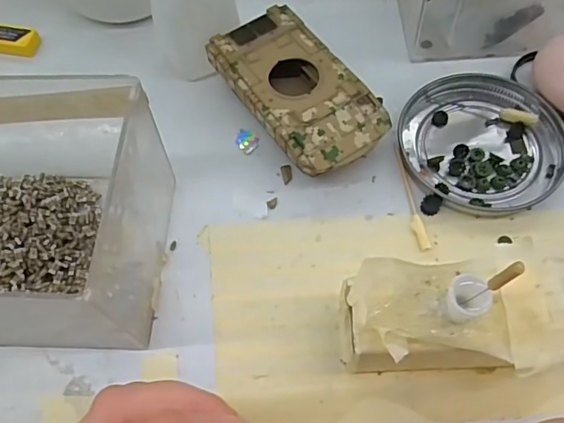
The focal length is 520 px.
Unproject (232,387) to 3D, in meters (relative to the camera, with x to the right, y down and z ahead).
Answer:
(-0.020, 0.071, 0.213)

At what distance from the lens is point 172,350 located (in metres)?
0.222

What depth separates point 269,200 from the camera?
0.252 meters

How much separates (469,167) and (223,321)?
0.448ft

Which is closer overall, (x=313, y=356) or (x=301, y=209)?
(x=313, y=356)

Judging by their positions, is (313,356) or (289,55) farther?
(289,55)

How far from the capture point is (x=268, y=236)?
9.61 inches

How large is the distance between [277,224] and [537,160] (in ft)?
0.430

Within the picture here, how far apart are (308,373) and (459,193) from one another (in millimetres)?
110

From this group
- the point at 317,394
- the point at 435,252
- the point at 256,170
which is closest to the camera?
the point at 317,394

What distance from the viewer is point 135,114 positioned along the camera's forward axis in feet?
0.642

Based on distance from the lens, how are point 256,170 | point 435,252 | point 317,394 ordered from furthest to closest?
point 256,170, point 435,252, point 317,394

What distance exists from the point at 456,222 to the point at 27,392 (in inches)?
7.85

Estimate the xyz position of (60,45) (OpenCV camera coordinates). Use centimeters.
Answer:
(-12.8, -9.6, 30.8)

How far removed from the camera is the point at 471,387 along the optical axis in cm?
20.7

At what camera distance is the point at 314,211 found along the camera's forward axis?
0.817ft

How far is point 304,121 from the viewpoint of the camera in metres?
0.245

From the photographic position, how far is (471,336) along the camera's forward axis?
185 millimetres

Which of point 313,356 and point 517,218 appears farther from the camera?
point 517,218

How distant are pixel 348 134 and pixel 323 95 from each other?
2.4 cm

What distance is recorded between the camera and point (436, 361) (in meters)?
0.211

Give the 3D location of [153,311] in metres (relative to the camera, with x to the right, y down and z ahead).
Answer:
(-0.056, 0.043, 0.227)

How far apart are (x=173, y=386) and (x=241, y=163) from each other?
13.7cm
